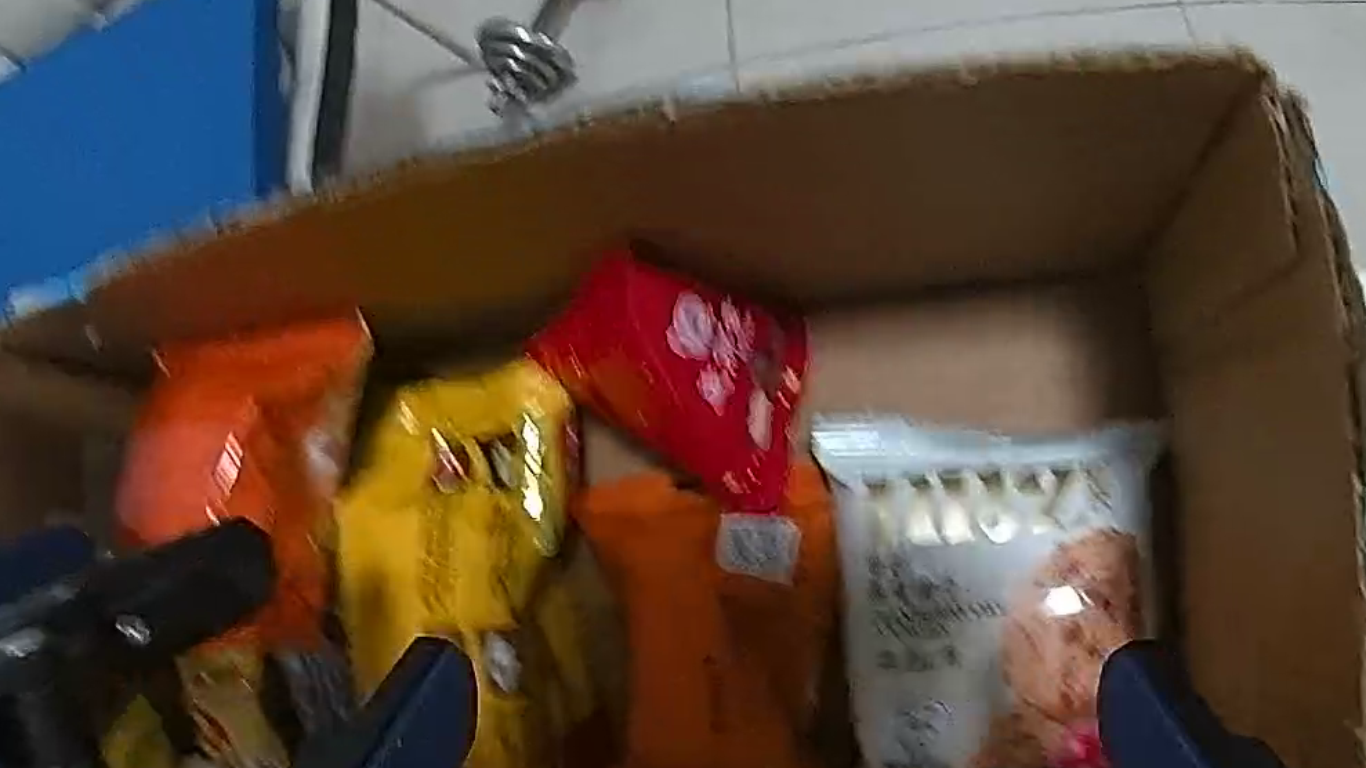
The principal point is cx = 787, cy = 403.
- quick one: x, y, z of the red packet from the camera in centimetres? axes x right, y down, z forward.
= -2.0, -0.7, 17.6
